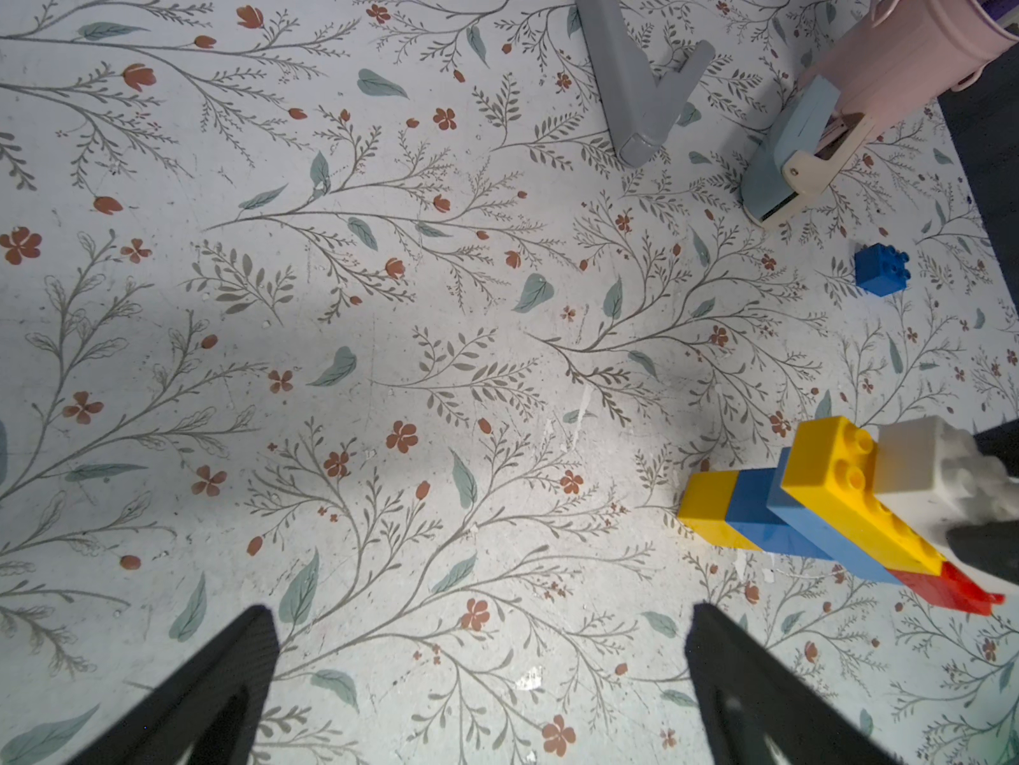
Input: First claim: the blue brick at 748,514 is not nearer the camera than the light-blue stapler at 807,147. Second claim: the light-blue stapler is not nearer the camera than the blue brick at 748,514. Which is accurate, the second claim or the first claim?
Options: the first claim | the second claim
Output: the second claim
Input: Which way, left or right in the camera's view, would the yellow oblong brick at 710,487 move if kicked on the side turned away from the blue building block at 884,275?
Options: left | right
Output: right
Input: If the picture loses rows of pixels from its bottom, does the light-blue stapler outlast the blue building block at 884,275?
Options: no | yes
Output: yes
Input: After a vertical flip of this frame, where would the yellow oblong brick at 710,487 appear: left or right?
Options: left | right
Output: right
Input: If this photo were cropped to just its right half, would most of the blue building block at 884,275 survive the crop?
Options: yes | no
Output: yes
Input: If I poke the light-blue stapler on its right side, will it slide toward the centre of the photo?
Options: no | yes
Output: yes
